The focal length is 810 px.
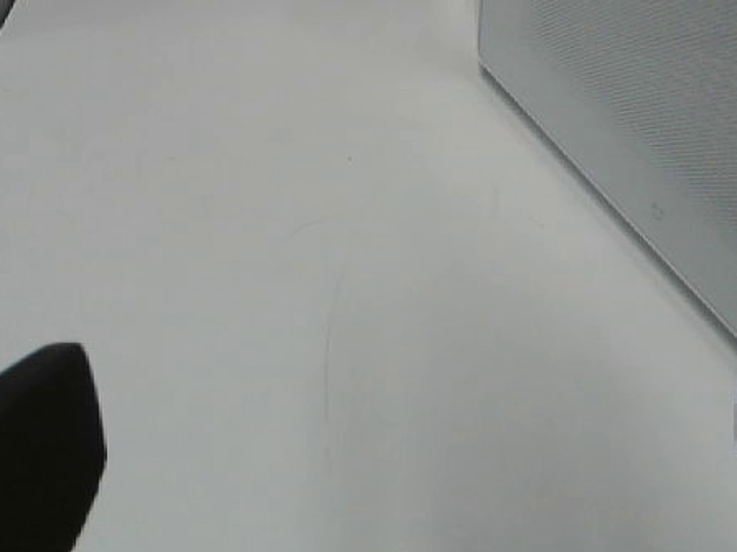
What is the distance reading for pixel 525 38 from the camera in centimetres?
46.8

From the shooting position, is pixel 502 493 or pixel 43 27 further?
pixel 43 27

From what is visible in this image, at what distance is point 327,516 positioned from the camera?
369 mm

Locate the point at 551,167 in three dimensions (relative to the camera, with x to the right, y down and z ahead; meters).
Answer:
(0.111, -0.066, 0.484)

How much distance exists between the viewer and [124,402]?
1.344ft

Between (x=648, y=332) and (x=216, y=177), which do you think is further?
(x=216, y=177)

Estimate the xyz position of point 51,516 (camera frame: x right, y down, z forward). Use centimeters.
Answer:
(-4.1, 3.1, 11.3)

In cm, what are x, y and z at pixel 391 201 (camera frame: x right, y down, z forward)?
(1.3, -4.4, 47.5)

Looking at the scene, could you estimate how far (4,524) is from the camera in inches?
4.00

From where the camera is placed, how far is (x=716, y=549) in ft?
1.144

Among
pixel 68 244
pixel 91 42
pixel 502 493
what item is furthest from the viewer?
pixel 91 42

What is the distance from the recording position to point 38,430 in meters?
0.109

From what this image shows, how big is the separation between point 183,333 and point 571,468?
0.668 ft

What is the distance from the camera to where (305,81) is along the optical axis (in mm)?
545

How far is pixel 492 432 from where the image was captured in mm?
386

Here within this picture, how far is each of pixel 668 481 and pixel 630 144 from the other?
16.6cm

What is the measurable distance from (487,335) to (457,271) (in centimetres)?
4.3

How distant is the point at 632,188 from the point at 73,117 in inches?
13.89

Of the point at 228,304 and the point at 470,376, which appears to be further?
the point at 228,304

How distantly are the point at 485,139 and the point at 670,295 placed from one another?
0.495 feet

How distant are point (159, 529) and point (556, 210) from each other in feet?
0.865

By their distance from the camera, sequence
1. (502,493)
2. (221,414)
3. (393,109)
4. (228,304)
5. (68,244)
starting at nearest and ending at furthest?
(502,493) < (221,414) < (228,304) < (68,244) < (393,109)

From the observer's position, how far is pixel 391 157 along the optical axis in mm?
497
